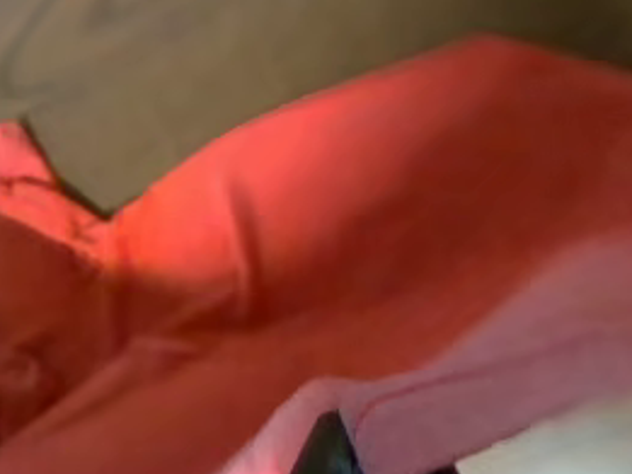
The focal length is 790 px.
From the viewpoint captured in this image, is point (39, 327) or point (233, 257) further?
point (39, 327)

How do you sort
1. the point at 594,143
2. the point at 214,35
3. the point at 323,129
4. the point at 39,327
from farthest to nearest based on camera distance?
the point at 39,327, the point at 214,35, the point at 323,129, the point at 594,143

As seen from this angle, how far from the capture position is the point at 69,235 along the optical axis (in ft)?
1.931

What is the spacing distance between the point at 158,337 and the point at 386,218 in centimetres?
17.8

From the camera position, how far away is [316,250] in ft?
1.598

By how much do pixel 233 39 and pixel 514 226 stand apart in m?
0.237

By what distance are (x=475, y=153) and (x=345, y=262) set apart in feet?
0.336

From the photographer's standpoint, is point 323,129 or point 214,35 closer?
point 323,129

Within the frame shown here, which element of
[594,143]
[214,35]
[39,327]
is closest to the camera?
[594,143]

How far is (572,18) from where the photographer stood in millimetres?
438

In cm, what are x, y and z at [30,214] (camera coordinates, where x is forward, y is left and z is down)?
(60.6, 21.3, -1.8)

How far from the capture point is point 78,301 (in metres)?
0.582

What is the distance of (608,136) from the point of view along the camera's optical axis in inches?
16.28

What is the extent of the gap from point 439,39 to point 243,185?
0.156 meters

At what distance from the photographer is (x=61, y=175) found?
603mm

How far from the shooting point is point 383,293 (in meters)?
0.461

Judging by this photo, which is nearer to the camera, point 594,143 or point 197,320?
point 594,143

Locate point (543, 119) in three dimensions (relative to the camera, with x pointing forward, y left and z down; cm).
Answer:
(43.0, -12.8, -6.6)

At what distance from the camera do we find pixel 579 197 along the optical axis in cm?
41.1

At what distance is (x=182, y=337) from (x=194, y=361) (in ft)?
0.071

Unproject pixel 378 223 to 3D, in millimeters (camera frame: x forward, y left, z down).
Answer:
(468, -38, -8)

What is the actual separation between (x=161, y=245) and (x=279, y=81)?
0.138 metres

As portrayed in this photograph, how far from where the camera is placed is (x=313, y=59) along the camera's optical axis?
0.510 metres
